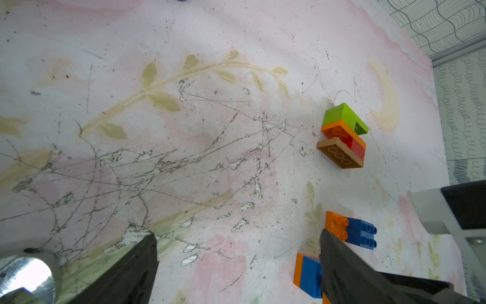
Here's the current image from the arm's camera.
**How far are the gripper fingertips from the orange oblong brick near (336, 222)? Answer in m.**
0.194 m

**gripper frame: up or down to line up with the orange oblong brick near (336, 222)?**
down

